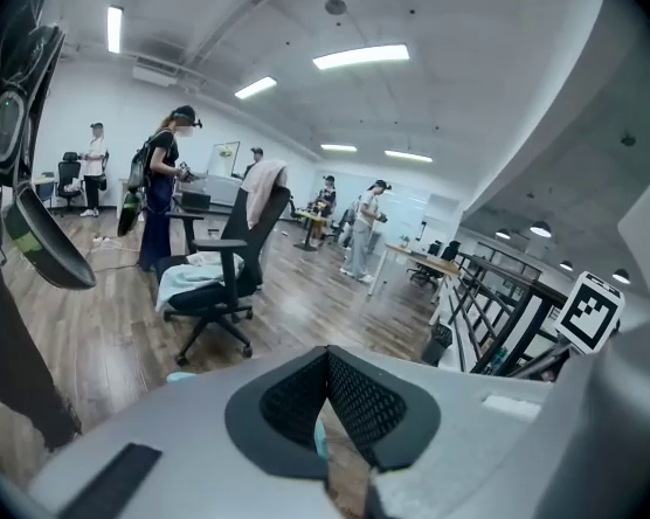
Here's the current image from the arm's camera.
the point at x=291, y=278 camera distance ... 2.24 metres
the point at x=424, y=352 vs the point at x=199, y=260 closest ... The point at x=199, y=260
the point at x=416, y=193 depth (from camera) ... 4.78 metres
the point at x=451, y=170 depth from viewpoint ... 4.08 metres
